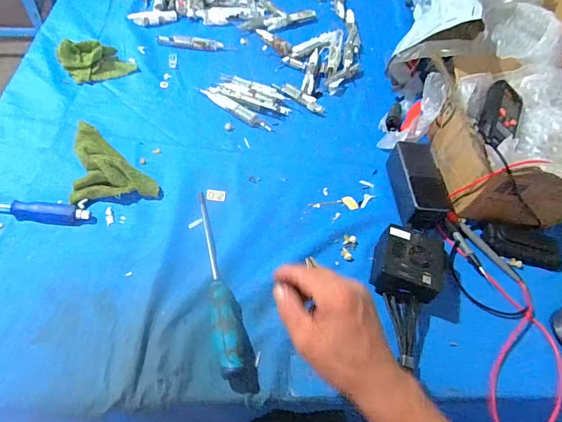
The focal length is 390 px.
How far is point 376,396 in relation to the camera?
29.9 centimetres

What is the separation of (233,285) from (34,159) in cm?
32.8

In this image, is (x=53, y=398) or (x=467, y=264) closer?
(x=53, y=398)

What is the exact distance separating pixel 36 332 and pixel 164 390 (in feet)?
0.495

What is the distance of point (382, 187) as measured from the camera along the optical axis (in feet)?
1.929

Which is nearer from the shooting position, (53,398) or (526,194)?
(53,398)

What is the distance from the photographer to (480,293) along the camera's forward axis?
50.5 centimetres

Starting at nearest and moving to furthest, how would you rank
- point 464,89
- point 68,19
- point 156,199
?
point 156,199 < point 464,89 < point 68,19

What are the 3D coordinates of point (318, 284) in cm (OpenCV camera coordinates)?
(3.1, 6.2, 32.7)

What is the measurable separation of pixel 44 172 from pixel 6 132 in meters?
0.103

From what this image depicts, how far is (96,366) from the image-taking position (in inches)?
15.36

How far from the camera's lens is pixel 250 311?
17.64 inches

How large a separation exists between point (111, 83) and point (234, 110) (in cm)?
21.1

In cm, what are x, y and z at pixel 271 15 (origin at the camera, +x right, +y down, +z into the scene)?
(-2.0, -41.6, 82.2)

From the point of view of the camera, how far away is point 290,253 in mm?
508

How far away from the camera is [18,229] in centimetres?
46.1

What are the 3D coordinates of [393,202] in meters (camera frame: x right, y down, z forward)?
(0.167, -0.013, 0.575)

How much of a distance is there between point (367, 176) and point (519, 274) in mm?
248

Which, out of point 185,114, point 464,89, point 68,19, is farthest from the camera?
point 68,19

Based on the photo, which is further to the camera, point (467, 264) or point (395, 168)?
point (395, 168)

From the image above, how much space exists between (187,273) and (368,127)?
15.73 inches

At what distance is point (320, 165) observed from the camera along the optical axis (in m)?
0.608

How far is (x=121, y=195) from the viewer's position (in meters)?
0.505
